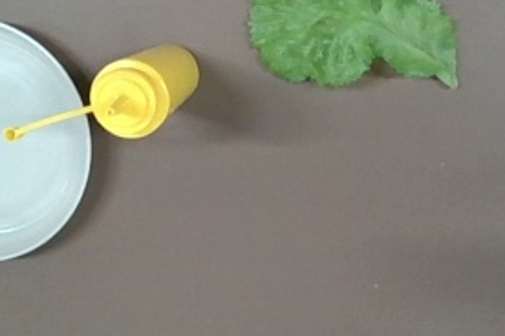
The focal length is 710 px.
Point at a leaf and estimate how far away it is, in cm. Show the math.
Location: (330, 4)
Opposite edges: (251, 8), (442, 11)
Span in the image = sqrt((442 - 251)^2 + (11 - 8)^2) = 191 px
Actual span: about 14.2 cm
Distance = focal length * actual span / span in the image = 710 * 14.2 / 191 = 52.8 cm
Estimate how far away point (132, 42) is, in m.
0.556
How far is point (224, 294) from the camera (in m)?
0.585
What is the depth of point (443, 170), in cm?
55.2
